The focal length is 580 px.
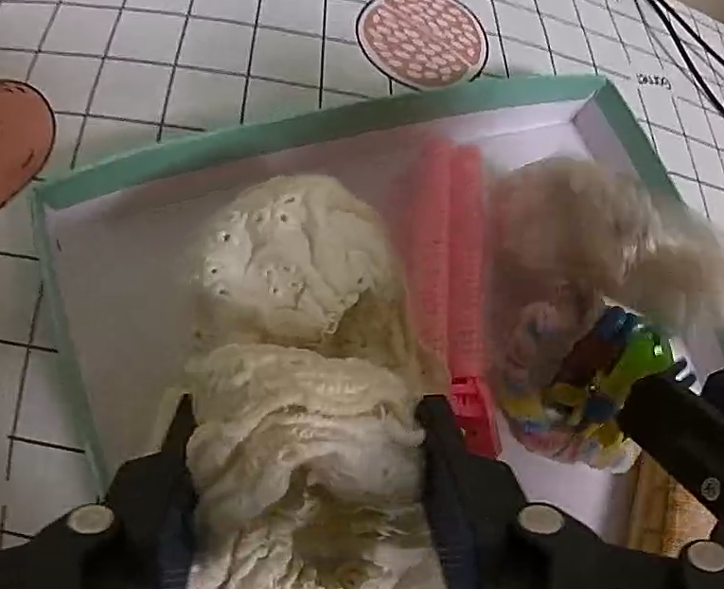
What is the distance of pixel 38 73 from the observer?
188mm

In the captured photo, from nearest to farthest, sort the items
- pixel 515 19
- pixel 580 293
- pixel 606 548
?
pixel 606 548
pixel 580 293
pixel 515 19

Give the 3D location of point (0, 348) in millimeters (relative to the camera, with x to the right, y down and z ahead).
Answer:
(-111, 18, 155)

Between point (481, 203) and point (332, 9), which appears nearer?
point (481, 203)

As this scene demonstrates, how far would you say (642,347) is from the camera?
0.162 m

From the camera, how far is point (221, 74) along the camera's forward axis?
0.690ft

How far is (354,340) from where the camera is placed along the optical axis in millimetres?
126

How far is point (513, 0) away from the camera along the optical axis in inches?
10.87

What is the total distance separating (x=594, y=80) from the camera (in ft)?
0.738

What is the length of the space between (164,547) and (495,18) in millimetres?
275

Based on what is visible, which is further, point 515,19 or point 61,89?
point 515,19

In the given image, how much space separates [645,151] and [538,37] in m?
0.091

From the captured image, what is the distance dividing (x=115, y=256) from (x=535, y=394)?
14.0cm

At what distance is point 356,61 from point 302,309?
147 mm

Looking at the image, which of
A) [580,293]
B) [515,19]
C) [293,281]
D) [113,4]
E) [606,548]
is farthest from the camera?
[515,19]

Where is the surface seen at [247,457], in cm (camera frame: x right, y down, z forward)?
(-2.0, 2.9, 9.8)

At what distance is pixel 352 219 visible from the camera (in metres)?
0.134

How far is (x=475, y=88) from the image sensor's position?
204 millimetres

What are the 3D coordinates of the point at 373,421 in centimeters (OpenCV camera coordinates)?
(0.2, 2.3, 10.5)

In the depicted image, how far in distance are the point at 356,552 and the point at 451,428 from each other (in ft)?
0.096

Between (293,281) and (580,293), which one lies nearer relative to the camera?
(293,281)

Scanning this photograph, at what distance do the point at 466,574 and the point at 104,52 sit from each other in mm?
216

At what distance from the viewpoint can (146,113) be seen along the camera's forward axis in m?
0.196
